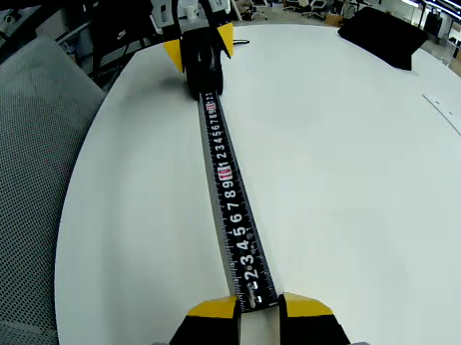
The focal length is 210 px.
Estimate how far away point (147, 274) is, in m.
0.133
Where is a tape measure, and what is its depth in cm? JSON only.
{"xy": [241, 250], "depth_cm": 13.2}
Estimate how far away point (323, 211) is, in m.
0.157
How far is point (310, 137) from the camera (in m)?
0.201
